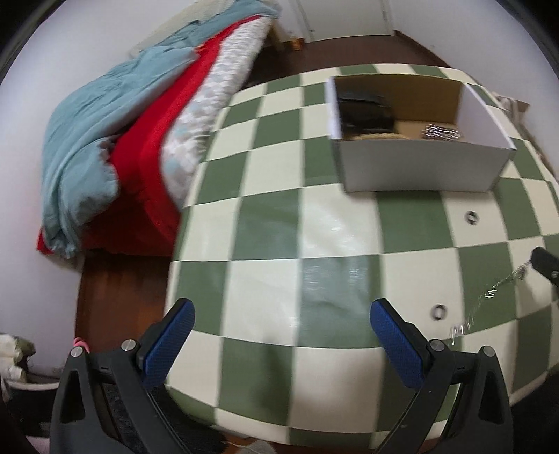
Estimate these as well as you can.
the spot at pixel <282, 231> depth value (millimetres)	214
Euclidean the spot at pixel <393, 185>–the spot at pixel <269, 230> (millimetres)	133
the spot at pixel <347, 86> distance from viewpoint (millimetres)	194
